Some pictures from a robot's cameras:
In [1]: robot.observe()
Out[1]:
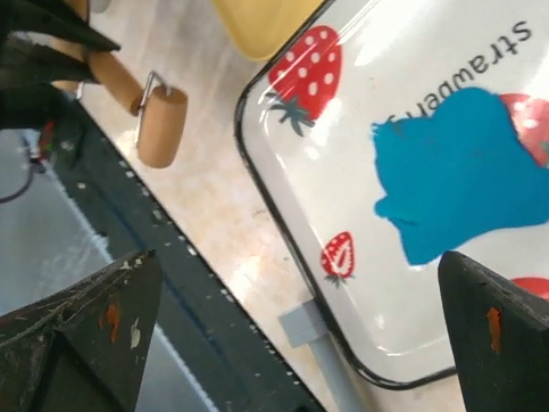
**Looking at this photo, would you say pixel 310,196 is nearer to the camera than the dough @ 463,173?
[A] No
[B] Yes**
[A] No

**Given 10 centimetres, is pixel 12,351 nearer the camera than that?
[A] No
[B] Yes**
[B] Yes

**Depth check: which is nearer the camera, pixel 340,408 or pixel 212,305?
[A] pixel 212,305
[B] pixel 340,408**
[B] pixel 340,408

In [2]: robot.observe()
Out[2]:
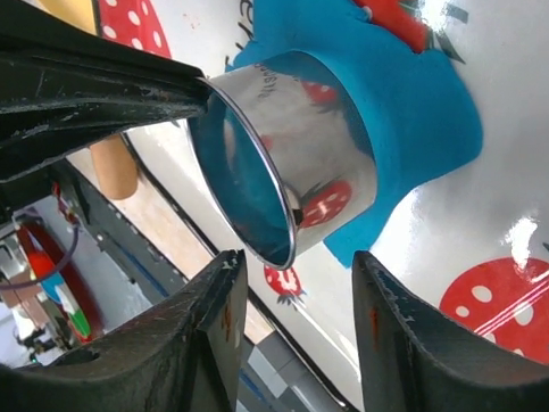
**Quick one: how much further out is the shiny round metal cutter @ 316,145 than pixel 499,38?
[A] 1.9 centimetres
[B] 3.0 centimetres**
[B] 3.0 centimetres

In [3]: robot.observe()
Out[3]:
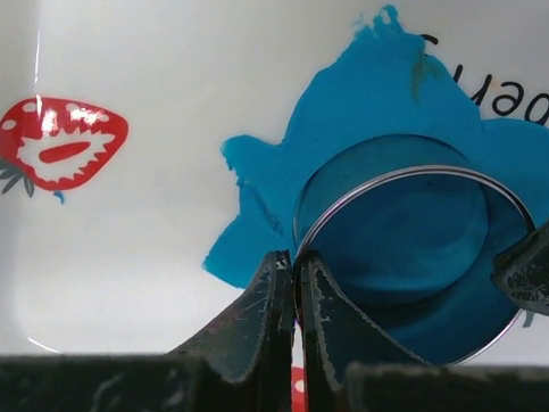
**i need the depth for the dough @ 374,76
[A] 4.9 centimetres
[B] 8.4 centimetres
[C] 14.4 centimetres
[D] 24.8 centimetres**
[C] 14.4 centimetres

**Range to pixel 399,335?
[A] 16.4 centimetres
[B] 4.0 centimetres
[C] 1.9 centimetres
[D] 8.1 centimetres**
[A] 16.4 centimetres

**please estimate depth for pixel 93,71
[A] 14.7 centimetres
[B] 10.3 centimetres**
[A] 14.7 centimetres

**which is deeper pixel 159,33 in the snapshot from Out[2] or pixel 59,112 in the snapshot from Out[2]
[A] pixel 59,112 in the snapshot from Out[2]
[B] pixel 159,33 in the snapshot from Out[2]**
[B] pixel 159,33 in the snapshot from Out[2]

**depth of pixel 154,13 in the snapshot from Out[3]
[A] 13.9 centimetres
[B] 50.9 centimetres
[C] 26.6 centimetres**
[A] 13.9 centimetres

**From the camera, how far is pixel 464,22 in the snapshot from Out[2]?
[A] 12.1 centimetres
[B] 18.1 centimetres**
[A] 12.1 centimetres

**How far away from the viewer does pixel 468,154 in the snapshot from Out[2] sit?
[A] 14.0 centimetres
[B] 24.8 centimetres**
[A] 14.0 centimetres

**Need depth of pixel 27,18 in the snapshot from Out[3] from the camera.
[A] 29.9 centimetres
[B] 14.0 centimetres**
[B] 14.0 centimetres

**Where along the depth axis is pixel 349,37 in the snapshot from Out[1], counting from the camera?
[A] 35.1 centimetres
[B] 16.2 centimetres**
[A] 35.1 centimetres

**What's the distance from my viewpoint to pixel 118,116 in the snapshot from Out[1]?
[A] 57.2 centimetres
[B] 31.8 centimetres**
[A] 57.2 centimetres

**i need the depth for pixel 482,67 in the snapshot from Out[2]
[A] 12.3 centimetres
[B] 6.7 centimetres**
[A] 12.3 centimetres

